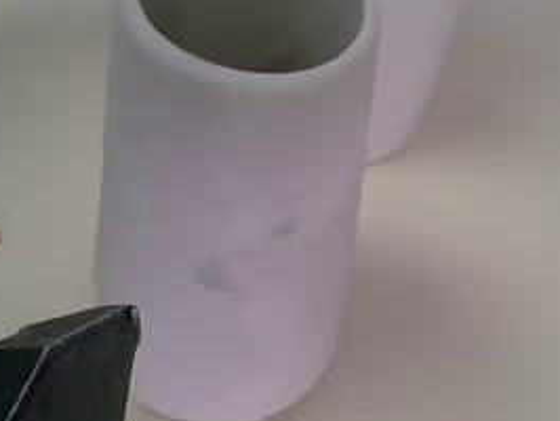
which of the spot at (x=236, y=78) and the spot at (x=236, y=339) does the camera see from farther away the spot at (x=236, y=339)
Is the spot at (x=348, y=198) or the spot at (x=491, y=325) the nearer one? the spot at (x=348, y=198)
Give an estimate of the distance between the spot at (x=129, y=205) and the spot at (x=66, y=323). about 0.116 meters
